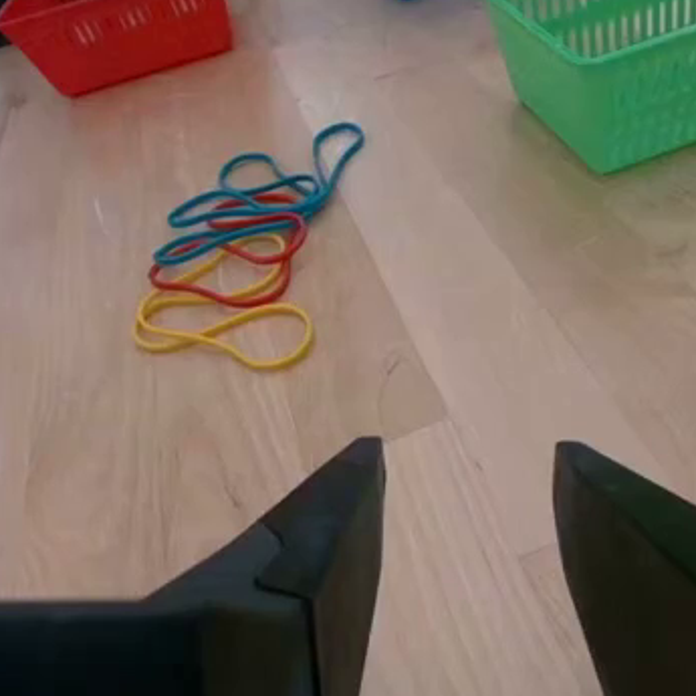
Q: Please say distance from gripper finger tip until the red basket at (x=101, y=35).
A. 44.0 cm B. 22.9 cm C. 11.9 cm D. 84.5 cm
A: A
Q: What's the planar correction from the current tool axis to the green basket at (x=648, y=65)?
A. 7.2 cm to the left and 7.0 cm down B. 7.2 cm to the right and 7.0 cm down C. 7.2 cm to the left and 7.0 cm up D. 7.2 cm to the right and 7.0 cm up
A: D
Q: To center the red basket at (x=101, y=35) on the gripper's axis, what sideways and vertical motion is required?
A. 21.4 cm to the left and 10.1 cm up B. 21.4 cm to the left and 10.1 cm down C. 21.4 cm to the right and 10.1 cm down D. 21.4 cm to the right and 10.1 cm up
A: A
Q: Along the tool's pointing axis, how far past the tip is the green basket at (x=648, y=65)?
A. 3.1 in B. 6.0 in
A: B
